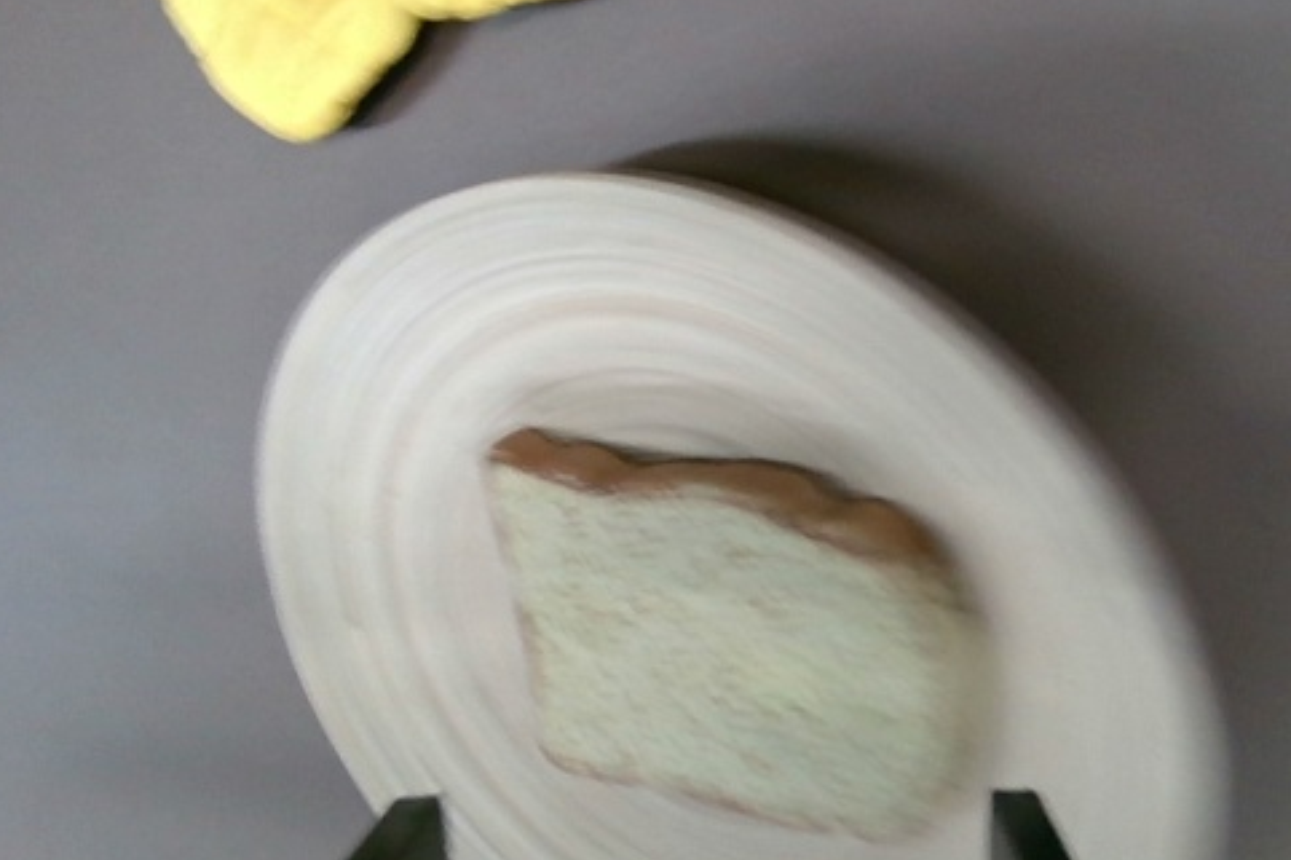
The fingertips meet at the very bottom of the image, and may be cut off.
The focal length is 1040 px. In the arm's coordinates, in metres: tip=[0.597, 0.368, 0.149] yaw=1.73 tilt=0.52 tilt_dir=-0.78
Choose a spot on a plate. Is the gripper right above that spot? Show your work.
Plate: pixel (668, 317)
Going straight down, the gripper lands at: (929, 513)
Error right in the image ≈ -0.072 m
Error up in the image ≈ 0.042 m
Image right, in the arm's axes = (cos(yaw), sin(yaw)) = (cos(1.73), sin(1.73)) = (-0.159, 0.987)
Image up, in the arm's axes = (-sin(yaw), cos(yaw)) = (-0.987, -0.159)
Move = error right × image right + error up × image up = -0.072 × (-0.159, 0.987) + 0.042 × (-0.987, -0.159) = (-0.030, -0.078) m
Goal = tip + move = (0.597, 0.368) + (-0.030, -0.078) = (0.567, 0.290) m
Length of the move = √((-0.030)² + (-0.078)²) = 0.084 m
Lined up (within 0.02 m)? 0.084 ≥ 0.02, so no
